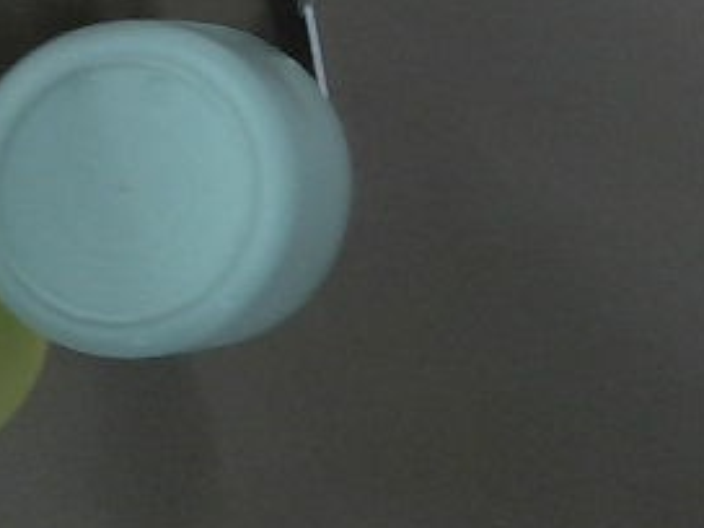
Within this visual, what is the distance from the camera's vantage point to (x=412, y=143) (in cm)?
30.2

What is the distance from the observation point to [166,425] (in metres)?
0.308

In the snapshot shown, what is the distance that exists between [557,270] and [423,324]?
0.037 meters

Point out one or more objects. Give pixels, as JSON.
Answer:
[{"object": "green cup", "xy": [154, 185]}]

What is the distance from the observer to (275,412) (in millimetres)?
308

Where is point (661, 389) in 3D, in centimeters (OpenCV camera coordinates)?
(7.9, 3.2, 31.2)

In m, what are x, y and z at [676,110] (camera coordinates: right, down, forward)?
(0.081, -0.039, 0.304)

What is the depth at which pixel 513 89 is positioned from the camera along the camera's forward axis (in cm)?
30.2

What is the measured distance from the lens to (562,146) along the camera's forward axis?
11.96 inches

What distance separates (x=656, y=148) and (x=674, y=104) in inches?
0.47

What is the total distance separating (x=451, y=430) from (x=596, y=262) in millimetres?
56

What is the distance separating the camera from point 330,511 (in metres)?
0.311

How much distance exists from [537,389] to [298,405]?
61mm

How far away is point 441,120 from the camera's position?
30.2 centimetres

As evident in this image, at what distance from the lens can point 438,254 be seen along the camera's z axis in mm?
306
